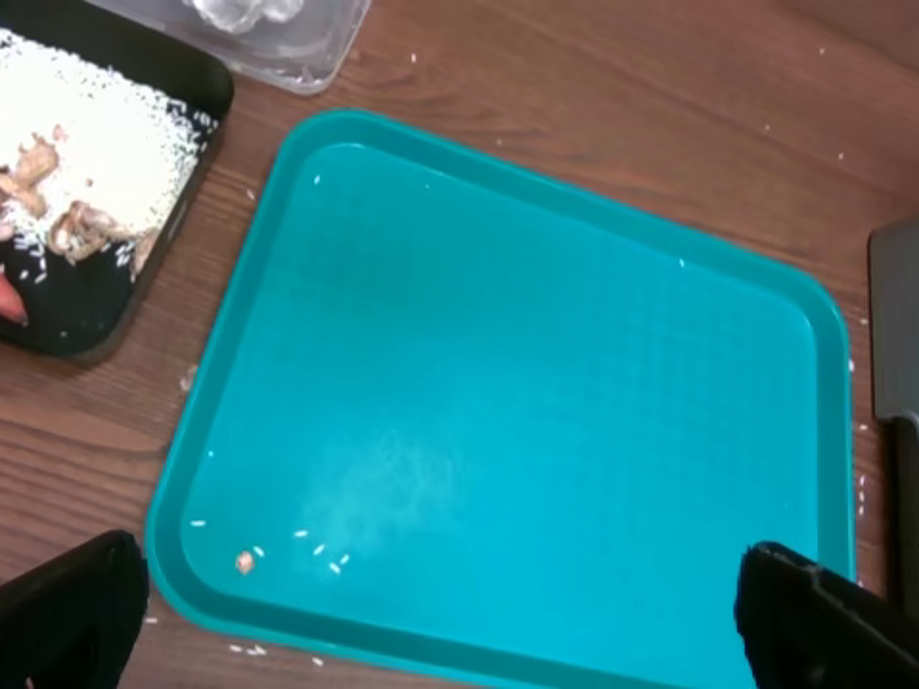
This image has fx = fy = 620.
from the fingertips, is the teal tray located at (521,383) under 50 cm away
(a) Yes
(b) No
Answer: a
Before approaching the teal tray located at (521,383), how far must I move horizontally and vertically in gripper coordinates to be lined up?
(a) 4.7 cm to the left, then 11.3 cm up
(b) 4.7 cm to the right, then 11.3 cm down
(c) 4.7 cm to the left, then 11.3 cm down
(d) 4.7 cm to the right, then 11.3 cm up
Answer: b
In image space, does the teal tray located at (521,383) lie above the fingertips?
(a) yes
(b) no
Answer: a
